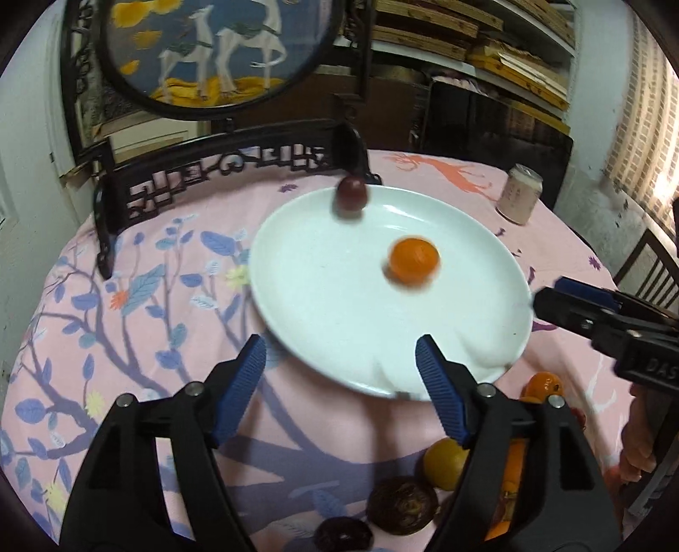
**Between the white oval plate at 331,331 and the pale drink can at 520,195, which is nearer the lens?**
white oval plate

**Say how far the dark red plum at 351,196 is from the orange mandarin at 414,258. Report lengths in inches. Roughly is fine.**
4

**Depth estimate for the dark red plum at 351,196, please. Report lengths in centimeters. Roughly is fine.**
27

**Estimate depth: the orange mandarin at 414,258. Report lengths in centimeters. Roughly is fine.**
21

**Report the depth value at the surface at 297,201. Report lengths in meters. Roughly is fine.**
0.26

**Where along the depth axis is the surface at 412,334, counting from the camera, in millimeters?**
191

